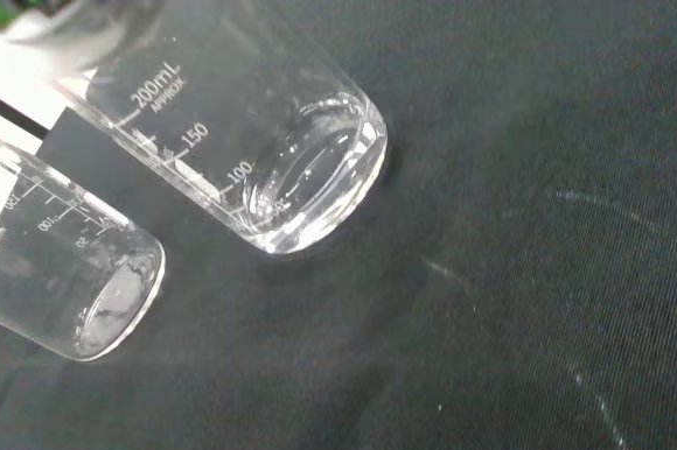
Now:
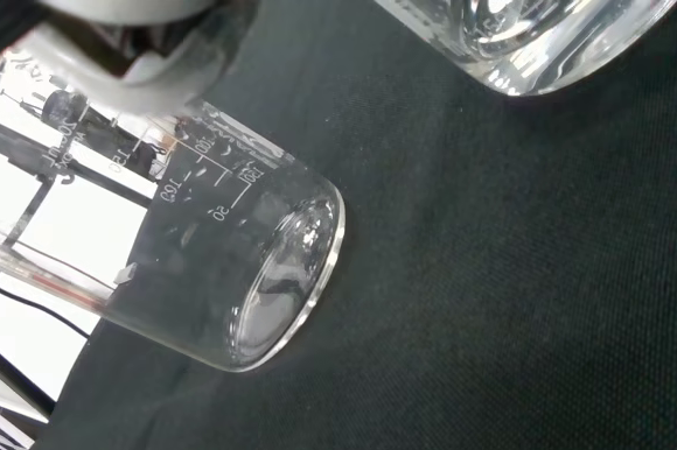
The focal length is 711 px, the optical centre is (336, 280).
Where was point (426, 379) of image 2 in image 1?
[178, 399]
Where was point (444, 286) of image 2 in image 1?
[200, 345]
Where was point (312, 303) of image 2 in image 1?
[133, 325]
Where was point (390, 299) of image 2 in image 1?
[175, 341]
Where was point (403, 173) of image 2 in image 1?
[202, 251]
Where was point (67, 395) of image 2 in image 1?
out of view
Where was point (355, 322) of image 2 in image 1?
[154, 349]
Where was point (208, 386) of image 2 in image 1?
[58, 360]
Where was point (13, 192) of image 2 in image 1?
out of view
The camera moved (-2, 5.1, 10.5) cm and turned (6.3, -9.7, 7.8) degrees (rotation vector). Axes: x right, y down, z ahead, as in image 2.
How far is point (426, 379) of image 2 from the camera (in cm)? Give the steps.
Match in image 1: (178, 399)
Lens distortion: small
With the camera's turn undone = (178, 399) rotated by (-6.3, 9.7, -7.8) degrees = (321, 490)
Disparity in y = 490 - 379 = 111 px
Pixels from centre = 490 - 280 = 210 px
Depth = (focal length * move down - pixels from centre * move ahead) / disparity = (711 * 5.1 - 210 * 10.5) / 111 = (3626.1 - 2205) / 111 = 1421.1 / 111 = 12.8 cm
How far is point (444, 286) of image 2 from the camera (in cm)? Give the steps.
Match in image 1: (200, 345)
Lens distortion: small
With the camera's turn undone = (200, 345) rotated by (-6.3, 9.7, -7.8) degrees = (336, 433)
Disparity in y = 433 - 286 = 147 px
Pixels from centre = 433 - 280 = 153 px
Depth = (focal length * move down - pixels from centre * move ahead) / disparity = (711 * 5.1 - 153 * 10.5) / 147 = (3626.1 - 1606.5) / 147 = 2019.6 / 147 = 13.7 cm
